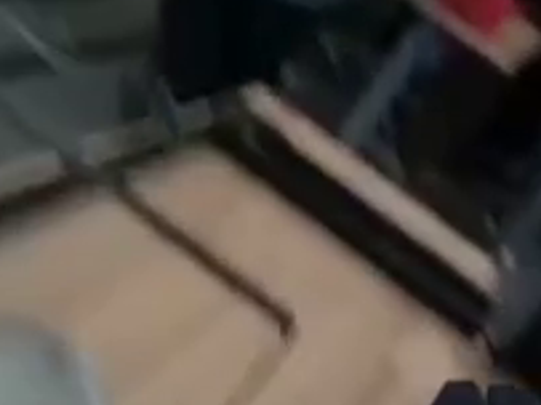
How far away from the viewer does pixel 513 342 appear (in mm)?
752

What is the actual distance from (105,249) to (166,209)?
92 millimetres

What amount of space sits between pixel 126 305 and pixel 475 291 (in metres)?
0.39

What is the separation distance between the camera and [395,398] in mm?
638

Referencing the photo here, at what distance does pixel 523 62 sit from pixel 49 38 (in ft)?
4.82

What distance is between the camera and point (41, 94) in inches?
101.42

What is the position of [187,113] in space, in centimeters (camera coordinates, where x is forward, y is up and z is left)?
(81.2, 7.9, 7.1)

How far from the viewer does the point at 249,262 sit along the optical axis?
693 mm

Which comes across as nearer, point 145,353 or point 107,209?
point 145,353

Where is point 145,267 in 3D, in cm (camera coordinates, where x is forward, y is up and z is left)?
(62.2, -4.7, 8.5)

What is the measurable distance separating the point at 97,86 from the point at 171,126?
206.7cm

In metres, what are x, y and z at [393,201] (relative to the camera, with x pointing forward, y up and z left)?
(0.934, 0.001, -0.134)

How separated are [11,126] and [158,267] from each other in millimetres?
1844

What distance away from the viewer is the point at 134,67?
9.887ft

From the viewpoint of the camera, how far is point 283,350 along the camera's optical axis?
62.2 cm

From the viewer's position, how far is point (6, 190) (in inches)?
23.86

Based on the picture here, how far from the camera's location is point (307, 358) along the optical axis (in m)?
0.62

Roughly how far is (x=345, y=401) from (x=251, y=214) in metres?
0.21

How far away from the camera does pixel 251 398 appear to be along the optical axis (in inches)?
22.01
